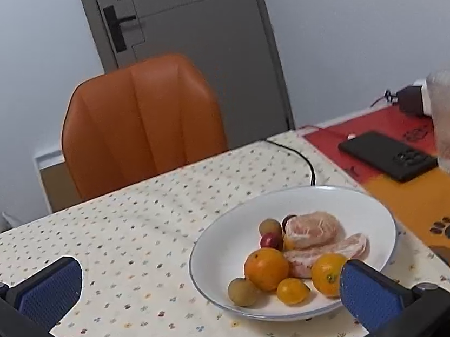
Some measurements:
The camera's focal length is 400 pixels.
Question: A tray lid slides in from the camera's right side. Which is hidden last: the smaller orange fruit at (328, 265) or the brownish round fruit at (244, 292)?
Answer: the brownish round fruit

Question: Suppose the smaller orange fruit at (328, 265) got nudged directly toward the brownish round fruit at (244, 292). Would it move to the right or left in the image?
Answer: left

